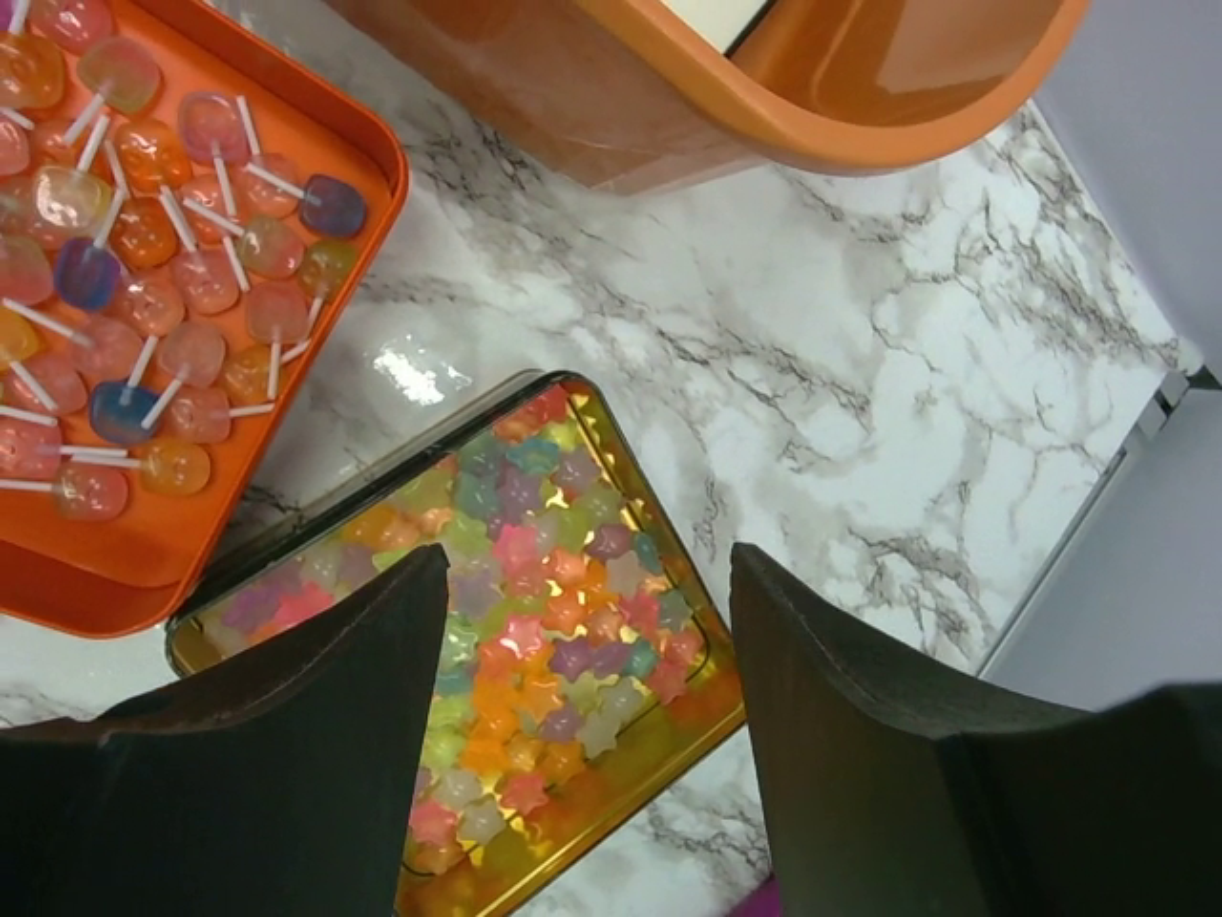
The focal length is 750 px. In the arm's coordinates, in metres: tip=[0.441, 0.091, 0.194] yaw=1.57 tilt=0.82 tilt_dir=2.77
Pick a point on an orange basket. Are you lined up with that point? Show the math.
Orange basket: at (79, 577)
Going straight down, the gripper lands at: (450, 467)
Gap right in the image ≈ -0.129 m
Gap up in the image ≈ -0.031 m
Image right, in the arm's axes = (cos(yaw), sin(yaw)) = (cos(1.57), sin(1.57)) = (0.001, 1.000)
Image up, in the arm's axes = (-sin(yaw), cos(yaw)) = (-1.000, 0.001)
Move = gap right · image right + gap up · image up = -0.129 · (0.001, 1.000) + (-0.031) · (-1.000, 0.001) = (0.031, -0.129) m
Goal = tip + move = (0.441, 0.091) + (0.031, -0.129) = (0.472, -0.038) m
Distance to move = √(0.031² + (-0.129)²) = 0.133 m
Lined up (within 0.02 m)? 0.133 ≥ 0.02, so no
